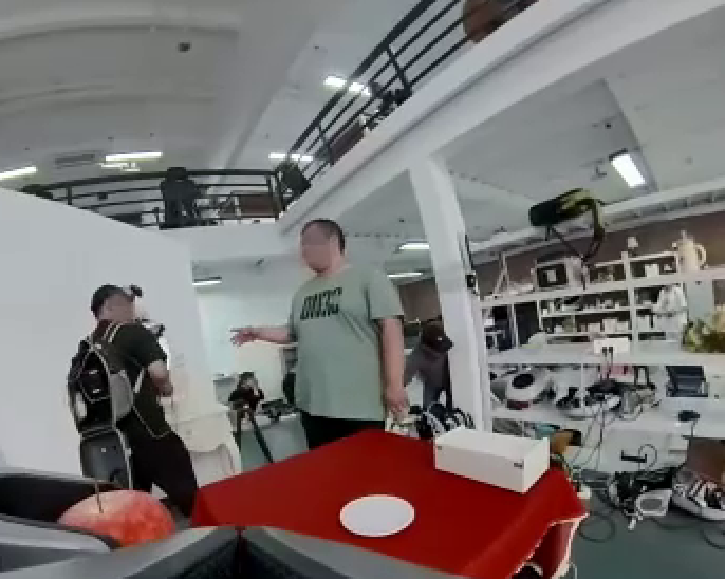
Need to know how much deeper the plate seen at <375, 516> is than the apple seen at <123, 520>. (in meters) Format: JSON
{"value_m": 0.47}
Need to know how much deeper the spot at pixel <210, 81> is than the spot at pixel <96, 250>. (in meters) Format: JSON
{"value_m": 3.22}
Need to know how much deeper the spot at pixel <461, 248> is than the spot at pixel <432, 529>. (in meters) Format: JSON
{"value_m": 2.14}
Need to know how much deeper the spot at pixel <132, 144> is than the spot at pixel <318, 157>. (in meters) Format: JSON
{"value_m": 1.33}
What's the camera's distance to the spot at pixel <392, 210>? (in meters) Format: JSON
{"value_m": 4.57}
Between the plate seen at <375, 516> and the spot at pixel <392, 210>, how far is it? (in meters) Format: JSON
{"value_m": 4.29}
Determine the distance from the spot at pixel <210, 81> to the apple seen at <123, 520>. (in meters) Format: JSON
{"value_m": 6.70}
